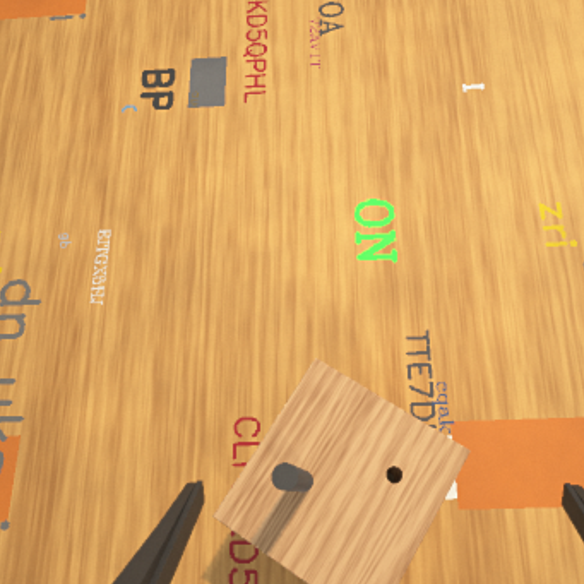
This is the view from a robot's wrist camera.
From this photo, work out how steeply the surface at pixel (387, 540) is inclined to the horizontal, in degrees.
0°
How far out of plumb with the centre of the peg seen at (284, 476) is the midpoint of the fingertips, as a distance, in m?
0.03m
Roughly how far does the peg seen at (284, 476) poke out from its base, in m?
0.06m
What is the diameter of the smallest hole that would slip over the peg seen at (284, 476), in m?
0.01m
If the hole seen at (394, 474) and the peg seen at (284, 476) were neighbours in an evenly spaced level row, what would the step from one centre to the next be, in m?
0.04m
